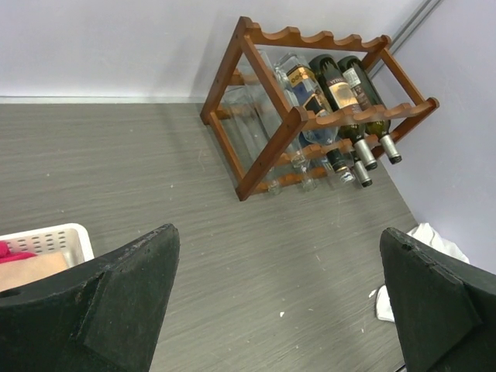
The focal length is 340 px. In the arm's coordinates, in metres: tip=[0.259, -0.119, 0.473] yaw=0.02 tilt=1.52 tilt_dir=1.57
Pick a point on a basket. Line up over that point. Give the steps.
Basket: at (65, 238)
Spot straight below the gripper: (144, 369)
Gap right in the image ≈ -0.149 m
Gap up in the image ≈ 0.145 m
Image right, in the arm's axes = (cos(yaw), sin(yaw)) = (cos(0.02), sin(0.02)) = (1.000, 0.020)
Image up, in the arm's axes = (-sin(yaw), cos(yaw)) = (-0.020, 1.000)
Move = gap right × image right + gap up × image up = -0.149 × (1.000, 0.020) + 0.145 × (-0.020, 1.000) = (-0.152, 0.142) m
New position = tip + move = (0.259, -0.119) + (-0.152, 0.142) = (0.107, 0.023) m
Length of the move = √((-0.152)² + 0.142²) = 0.208 m
Lined up to begin with (within 0.02 m)? 0.208 ≥ 0.02, so no
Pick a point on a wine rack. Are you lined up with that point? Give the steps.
Wine rack: at (301, 120)
Spot straight below the gripper: (144, 369)
Gap right in the image ≈ 0.123 m
Gap up in the image ≈ 0.319 m
Image right, in the arm's axes = (cos(yaw), sin(yaw)) = (cos(0.02), sin(0.02)) = (1.000, 0.020)
Image up, in the arm's axes = (-sin(yaw), cos(yaw)) = (-0.020, 1.000)
Move = gap right × image right + gap up × image up = 0.123 × (1.000, 0.020) + 0.319 × (-0.020, 1.000) = (0.117, 0.321) m
New position = tip + move = (0.259, -0.119) + (0.117, 0.321) = (0.376, 0.202) m
Length of the move = √(0.117² + 0.321²) = 0.342 m
Lined up (within 0.02 m)? 0.342 ≥ 0.02, so no
